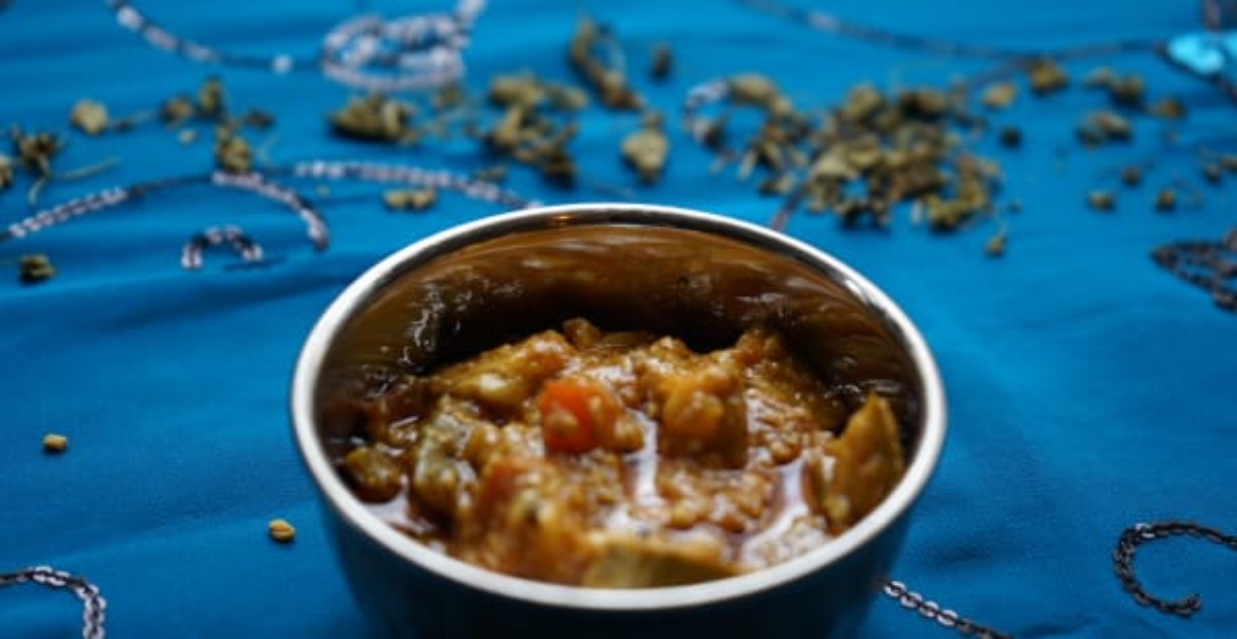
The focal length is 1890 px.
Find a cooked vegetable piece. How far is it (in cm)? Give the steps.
Position in the image: (656, 563)
Endpoints: (590, 565), (732, 565)
Span in the image = 732 − 590 = 142 px
Real span ≈ 2.0 cm
Distance from the camera = focal length × real span ÷ span in the image = 1890 × 2.0 ÷ 142 = 26.6 cm
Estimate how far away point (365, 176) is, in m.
0.429
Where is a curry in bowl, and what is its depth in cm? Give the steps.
Position in the image: (619, 409)
Endpoints: (318, 400), (916, 413)
Span in the image = √((916 − 318)² + (413 − 400)²) = 598 px
Real span ≈ 9.7 cm
Distance from the camera = focal length × real span ÷ span in the image = 1890 × 9.7 ÷ 598 = 30.7 cm
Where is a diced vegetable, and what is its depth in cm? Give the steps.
Position in the image: (862, 464)
Endpoints: (840, 528), (885, 400)
Span in the image = √((885 − 840)² + (528 − 400)²) = 136 px
Real span ≈ 2.1 cm
Distance from the camera = focal length × real span ÷ span in the image = 1890 × 2.1 ÷ 136 = 29.2 cm
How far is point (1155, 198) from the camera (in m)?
0.434
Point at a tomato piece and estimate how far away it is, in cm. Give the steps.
Position in the image: (576, 415)
Endpoints: (541, 417), (617, 413)
Span in the image = √((617 − 541)² + (417 − 413)²) = 76 px
Real span ≈ 1.2 cm
Distance from the camera = focal length × real span ÷ span in the image = 1890 × 1.2 ÷ 76 = 29.8 cm
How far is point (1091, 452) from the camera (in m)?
0.352
